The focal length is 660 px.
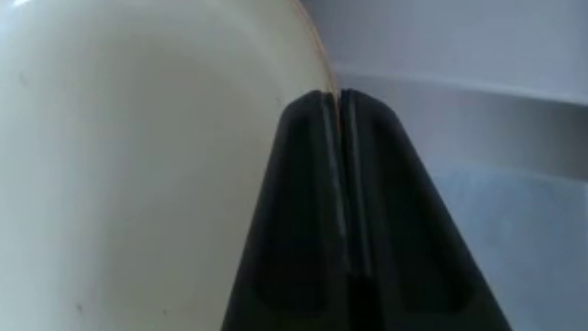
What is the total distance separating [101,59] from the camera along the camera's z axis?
183mm

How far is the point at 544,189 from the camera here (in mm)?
884

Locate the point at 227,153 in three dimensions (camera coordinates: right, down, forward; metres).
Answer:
(-0.017, -0.003, 0.171)

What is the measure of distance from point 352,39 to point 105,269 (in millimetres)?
410

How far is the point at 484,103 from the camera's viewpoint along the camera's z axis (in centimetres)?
78.9

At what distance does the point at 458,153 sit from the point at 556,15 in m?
0.29

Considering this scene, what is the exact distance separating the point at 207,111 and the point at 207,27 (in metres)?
0.02

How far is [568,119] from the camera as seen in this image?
76.2cm

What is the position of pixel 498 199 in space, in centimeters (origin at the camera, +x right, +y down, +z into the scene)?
(27.6, 4.5, 89.5)

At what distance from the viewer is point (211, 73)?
6.84 inches

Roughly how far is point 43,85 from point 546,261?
2.646 ft

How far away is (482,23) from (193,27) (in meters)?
0.41

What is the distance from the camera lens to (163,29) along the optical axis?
17.8 centimetres

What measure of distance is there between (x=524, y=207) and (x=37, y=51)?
802mm

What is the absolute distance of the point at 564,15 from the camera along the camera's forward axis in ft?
1.69

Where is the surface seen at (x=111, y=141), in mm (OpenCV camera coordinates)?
(-50, -7, 181)

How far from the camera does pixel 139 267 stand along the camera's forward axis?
0.17 metres

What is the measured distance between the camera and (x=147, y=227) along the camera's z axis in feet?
0.57
